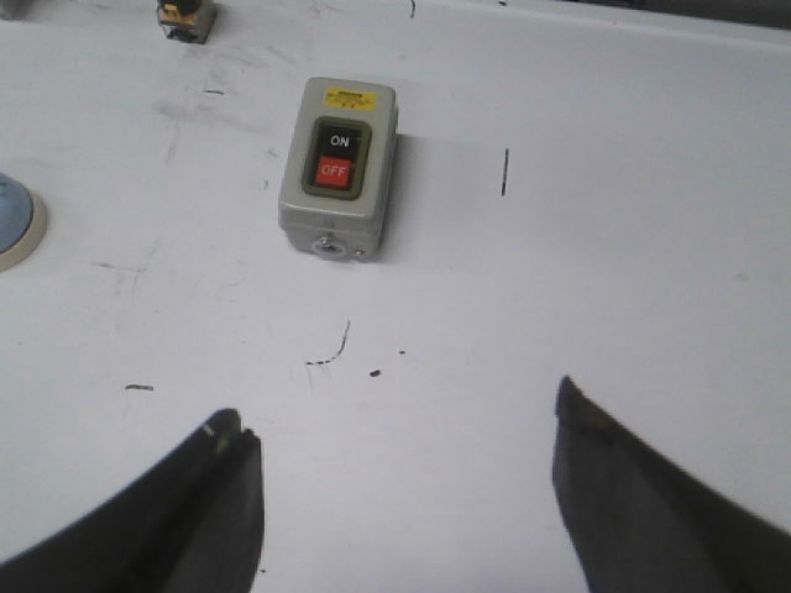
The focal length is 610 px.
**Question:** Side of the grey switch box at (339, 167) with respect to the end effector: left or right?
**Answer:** Left, that's it.

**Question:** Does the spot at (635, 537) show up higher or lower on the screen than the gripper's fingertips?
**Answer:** In the picture, the spot at (635, 537) appears lower than the gripper's fingertips.

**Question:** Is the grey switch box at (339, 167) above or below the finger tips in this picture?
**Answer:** In the picture, the grey switch box at (339, 167) is above the finger tips.

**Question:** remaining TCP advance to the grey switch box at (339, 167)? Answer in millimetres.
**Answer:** Around 244 millimetres to go.

